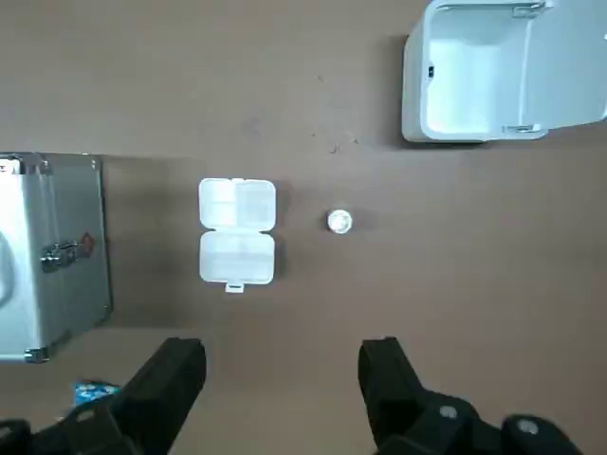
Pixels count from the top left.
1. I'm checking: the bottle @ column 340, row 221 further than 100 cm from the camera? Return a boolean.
false
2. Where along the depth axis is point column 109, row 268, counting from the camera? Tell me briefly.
Estimated at 57.1 cm.
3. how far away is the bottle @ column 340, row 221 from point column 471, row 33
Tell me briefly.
29.7 cm or so.
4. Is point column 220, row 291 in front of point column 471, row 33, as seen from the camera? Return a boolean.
false
